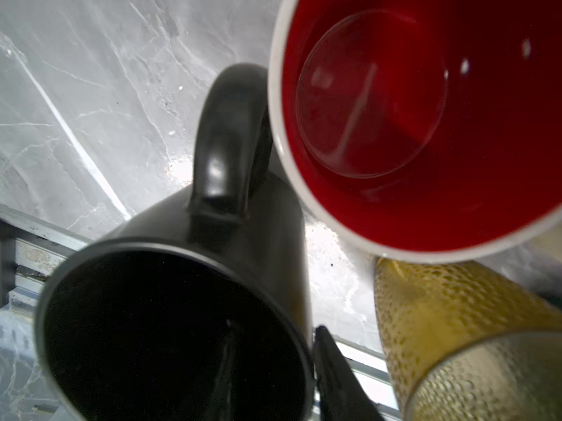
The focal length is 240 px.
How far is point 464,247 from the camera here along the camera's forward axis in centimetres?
6.7

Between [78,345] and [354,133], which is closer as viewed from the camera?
[78,345]

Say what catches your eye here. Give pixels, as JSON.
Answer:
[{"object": "amber glass", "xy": [469, 328]}, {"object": "black mug", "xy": [177, 309]}]

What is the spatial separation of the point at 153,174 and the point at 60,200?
0.072 metres

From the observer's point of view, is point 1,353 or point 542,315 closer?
point 542,315

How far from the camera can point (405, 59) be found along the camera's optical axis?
11.7 centimetres

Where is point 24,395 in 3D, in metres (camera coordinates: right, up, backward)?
(-0.236, -0.158, -0.216)

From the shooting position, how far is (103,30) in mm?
122

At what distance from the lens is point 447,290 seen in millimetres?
101

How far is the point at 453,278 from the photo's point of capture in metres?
0.105

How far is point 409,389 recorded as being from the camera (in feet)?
0.298

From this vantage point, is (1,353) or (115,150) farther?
(1,353)

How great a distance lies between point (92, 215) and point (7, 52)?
0.315 ft

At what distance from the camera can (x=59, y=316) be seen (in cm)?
6.8

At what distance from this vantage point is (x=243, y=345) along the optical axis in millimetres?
112

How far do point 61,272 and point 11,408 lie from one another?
0.304m

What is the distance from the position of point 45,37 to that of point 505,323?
0.792 ft

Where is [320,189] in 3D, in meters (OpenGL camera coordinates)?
(0.012, 0.006, -0.070)
